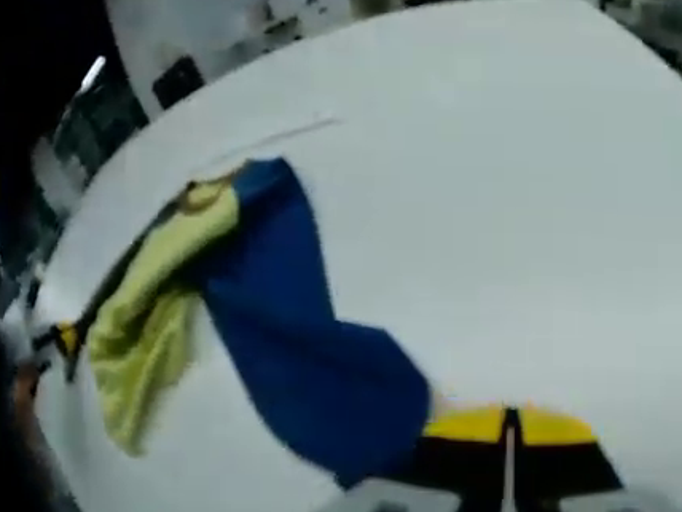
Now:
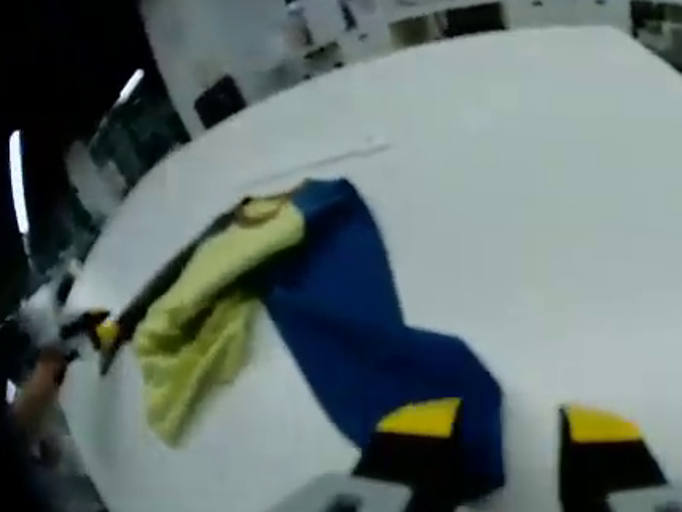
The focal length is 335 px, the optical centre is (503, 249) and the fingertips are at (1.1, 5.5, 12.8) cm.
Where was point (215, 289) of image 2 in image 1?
[156, 284]
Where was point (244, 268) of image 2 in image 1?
[180, 260]
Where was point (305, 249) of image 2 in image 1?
[240, 237]
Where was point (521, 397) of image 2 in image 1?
[454, 396]
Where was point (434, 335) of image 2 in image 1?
[362, 329]
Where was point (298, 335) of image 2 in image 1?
[232, 332]
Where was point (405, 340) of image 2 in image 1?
[335, 335]
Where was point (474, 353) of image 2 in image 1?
[399, 346]
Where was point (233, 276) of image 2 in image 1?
[170, 269]
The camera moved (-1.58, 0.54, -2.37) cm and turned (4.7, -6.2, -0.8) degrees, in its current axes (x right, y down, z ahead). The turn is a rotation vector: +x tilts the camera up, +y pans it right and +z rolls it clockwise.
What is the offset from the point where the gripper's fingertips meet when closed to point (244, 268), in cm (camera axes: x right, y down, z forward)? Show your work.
In image 1: (180, 260)
Lens distortion: too large to triangulate
Depth by eye ≈ 22.1 cm
Right of the camera ≈ -21.9 cm
Down from the camera ≈ 1.6 cm
From the fingertips = (right, down, depth) − fingertips = (-21.9, 1.6, 22.1) − (1.1, 5.5, 12.8) = (-23.0, -3.9, 9.3) cm
Between the fingers? no
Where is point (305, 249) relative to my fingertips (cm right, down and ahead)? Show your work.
In image 1: (240, 237)
Lens distortion: too large to triangulate
Depth by eye ≈ 26.8 cm
Right of the camera ≈ -18.1 cm
Down from the camera ≈ 0.0 cm
From the fingertips = (right, down, depth) − fingertips = (-18.1, 0.0, 26.8) − (1.1, 5.5, 12.8) = (-19.2, -5.5, 14.0) cm
Between the fingers? no
